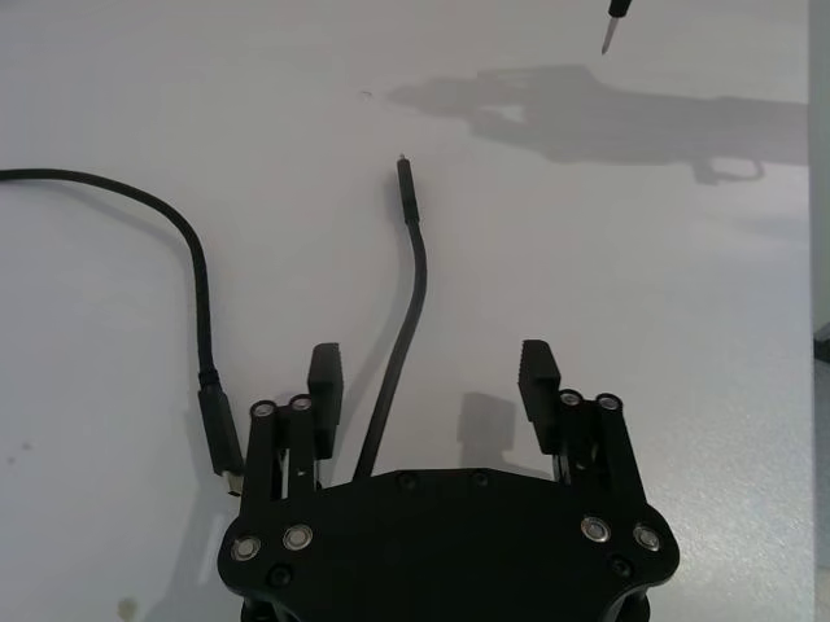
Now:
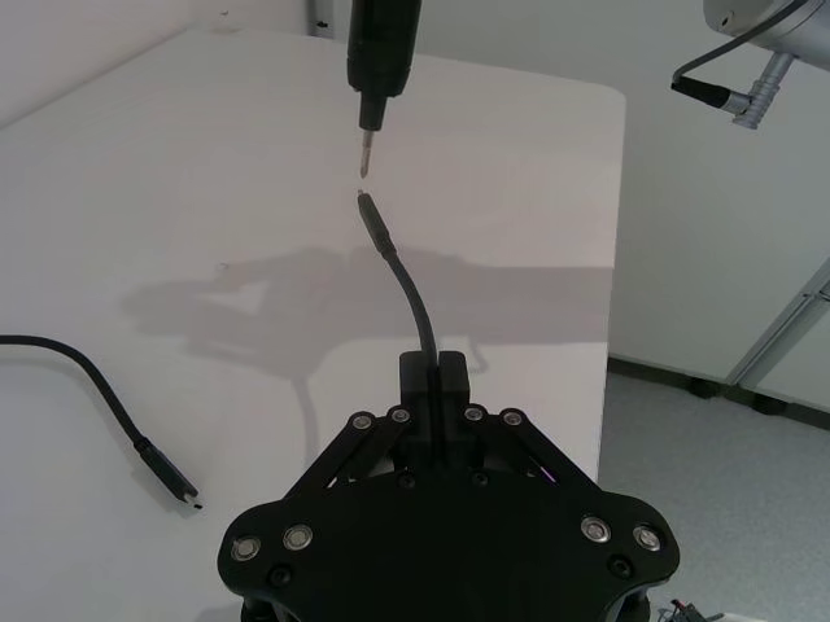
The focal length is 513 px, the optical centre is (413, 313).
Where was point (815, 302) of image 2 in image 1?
out of view
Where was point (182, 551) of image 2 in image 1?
[358, 346]
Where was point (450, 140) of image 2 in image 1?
out of view
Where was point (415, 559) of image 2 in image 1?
on the gripper
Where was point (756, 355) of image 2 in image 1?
out of view
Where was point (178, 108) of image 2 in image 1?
out of view
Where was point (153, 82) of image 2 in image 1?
out of view
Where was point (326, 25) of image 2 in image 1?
out of view
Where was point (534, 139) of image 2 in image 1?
out of view
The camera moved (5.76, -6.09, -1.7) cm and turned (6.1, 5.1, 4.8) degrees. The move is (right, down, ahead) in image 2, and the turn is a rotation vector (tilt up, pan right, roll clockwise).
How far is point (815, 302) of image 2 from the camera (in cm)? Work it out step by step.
In image 1: out of view, so can't triangulate
Depth ≈ 104.5 cm
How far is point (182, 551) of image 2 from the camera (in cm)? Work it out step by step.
In image 1: (358, 346)
Lens distortion: small
Without the rotation = (358, 346) rotated by (-6.1, -5.1, -4.8) degrees = (316, 409)
Disparity in y = 409 - 551 = -142 px
Pixels from centre = 409 - 313 = 96 px
Depth = (focal length * move down - pixels from centre * move ahead) / disparity = (513 * (-6.09) - 96 * (-1.7)) / (-142) = (-3124.17 - (-163.2)) / (-142) = -2960.97 / (-142) = 20.9 cm
